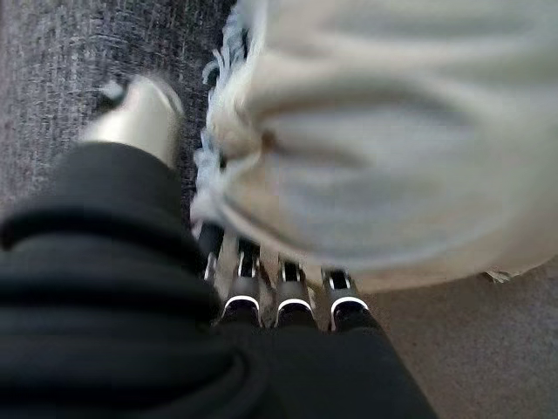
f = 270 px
Compute the depth of the point at 207,87 in camera coordinates.
(A) 89 mm (B) 278 mm (C) 158 mm
C
Tell me how far into the scene the point at 186,80 sits, measured from the camera.
(A) 246 mm (B) 154 mm
B
Find the distance between the point at 207,87 and the point at 489,314.
(A) 907 mm (B) 427 mm (C) 1930 mm (D) 4104 mm
B
Please tell me whether the point at 213,69 or the point at 489,314 is farther from the camera.
(A) the point at 489,314 (B) the point at 213,69
A
What's farther from the viewpoint: the point at 404,309 or the point at 139,30?
(A) the point at 139,30 (B) the point at 404,309
B
I'd like the distance from the camera to the point at 448,325.
(A) 371 mm (B) 611 mm
A
Give me the direct distance from the point at 186,80 to the point at 139,30.
(A) 65 mm (B) 128 mm (C) 17 mm (D) 33 mm
D
